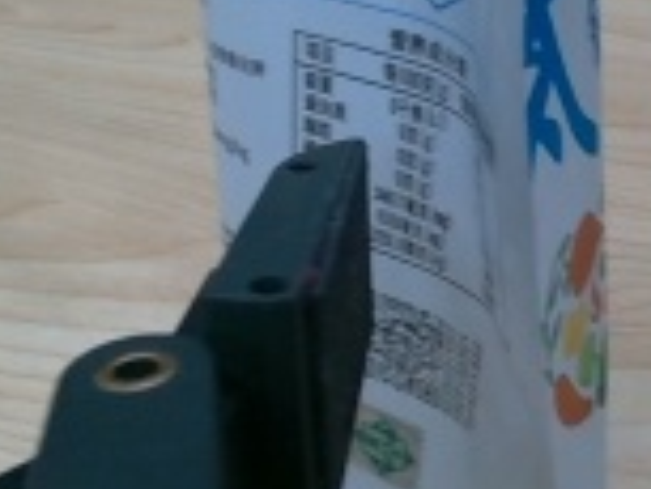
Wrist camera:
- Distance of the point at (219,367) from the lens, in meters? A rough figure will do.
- Roughly 0.07 meters.
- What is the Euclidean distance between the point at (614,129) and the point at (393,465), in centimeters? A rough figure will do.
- It comes to 18 centimeters.
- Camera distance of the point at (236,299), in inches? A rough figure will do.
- Maybe 3 inches.
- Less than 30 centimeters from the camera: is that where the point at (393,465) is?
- Yes
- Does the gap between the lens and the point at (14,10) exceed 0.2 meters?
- Yes
